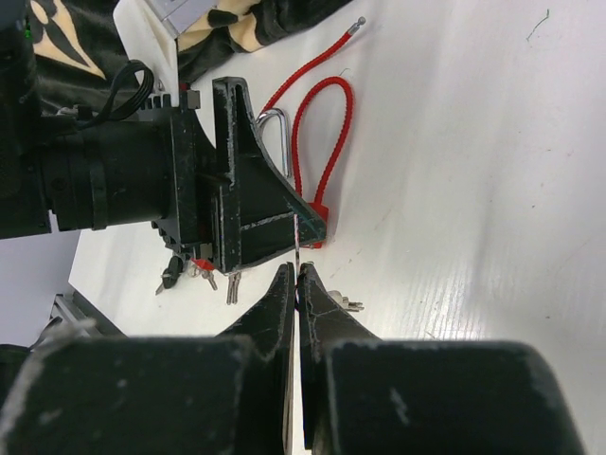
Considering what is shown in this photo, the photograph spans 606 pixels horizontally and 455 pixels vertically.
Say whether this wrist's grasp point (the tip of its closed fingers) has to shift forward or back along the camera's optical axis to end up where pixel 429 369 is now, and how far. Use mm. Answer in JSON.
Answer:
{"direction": "back", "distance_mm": 117}

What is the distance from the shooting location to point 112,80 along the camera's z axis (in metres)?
0.445

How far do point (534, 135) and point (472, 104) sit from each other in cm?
4.1

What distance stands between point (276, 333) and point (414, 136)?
0.193 meters

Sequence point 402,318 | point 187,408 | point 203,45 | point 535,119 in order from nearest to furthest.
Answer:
point 187,408, point 535,119, point 402,318, point 203,45

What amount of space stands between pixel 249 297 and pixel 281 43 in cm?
24.7

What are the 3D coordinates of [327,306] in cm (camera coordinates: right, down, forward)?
(0.6, 2.1, 9.8)

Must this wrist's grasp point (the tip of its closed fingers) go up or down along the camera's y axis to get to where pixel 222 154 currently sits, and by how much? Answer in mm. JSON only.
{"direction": "up", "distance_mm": 55}

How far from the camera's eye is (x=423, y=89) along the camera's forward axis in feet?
0.782

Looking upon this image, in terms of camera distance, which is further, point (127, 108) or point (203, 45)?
point (203, 45)

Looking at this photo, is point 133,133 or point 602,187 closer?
point 602,187

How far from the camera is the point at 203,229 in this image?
0.208 metres

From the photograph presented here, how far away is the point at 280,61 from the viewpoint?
1.171 ft

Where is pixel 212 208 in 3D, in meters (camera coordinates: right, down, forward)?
(-0.049, -0.011, 0.199)

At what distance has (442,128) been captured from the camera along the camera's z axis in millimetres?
224

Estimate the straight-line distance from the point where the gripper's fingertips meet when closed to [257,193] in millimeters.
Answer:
77

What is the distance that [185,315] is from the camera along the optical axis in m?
0.388

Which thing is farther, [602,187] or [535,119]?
[535,119]

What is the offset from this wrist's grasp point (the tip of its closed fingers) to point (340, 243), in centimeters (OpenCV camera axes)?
(2.8, -0.7, 11.2)

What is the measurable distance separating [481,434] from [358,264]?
21.9cm

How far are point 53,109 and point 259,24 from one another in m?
0.334

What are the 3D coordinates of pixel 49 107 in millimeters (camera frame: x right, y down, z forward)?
(-344, -164, 497)

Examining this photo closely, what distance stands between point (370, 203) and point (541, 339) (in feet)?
0.407

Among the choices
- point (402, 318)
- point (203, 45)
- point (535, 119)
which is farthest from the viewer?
point (203, 45)

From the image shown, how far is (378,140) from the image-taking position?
10.08 inches

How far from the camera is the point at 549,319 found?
0.168 meters

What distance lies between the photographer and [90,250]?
0.650 metres
